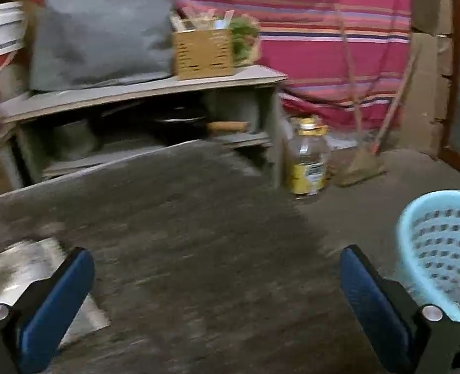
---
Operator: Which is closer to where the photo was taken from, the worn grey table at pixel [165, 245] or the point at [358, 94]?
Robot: Should be the worn grey table at pixel [165, 245].
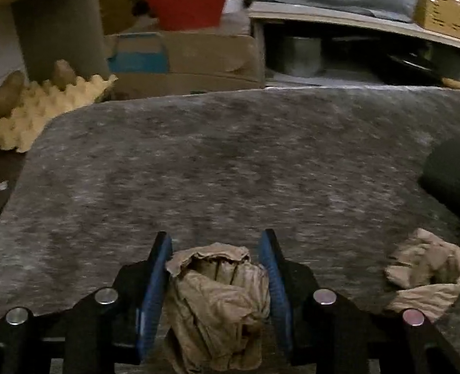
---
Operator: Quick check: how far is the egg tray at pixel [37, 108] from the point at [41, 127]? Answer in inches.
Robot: Close to 3.7 in.
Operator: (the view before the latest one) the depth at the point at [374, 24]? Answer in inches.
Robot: 47.0 in.
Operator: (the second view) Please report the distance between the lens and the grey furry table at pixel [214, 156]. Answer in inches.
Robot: The depth is 10.8 in.
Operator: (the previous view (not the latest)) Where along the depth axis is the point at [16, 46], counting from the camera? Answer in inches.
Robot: Roughly 28.4 in from the viewpoint.
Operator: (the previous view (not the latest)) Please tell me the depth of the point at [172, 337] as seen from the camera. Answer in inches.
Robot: Depth: 8.4 in.
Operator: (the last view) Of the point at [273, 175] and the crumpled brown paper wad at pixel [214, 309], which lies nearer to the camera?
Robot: It's the crumpled brown paper wad at pixel [214, 309].
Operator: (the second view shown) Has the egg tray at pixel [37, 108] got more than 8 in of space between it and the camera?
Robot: yes
